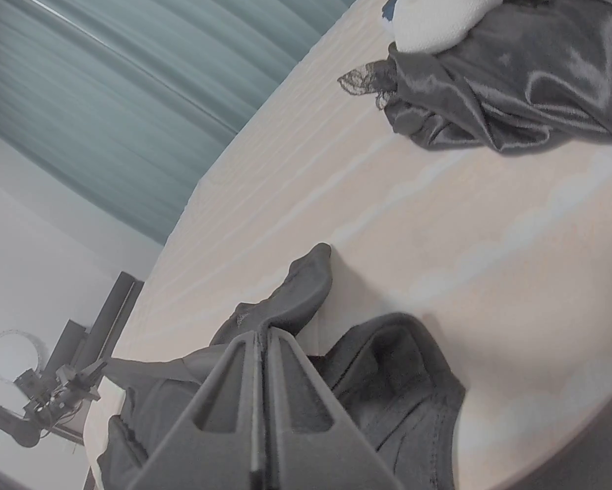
depth to point (326,10): 94.7 cm
distant one of point (267,28), point (451,238): Point (267,28)
point (326,10)–point (99,244) distance: 258.7 cm
point (236,46) distance to camera: 106.9 cm
direct distance point (53,113)–point (267,28): 180.1 cm
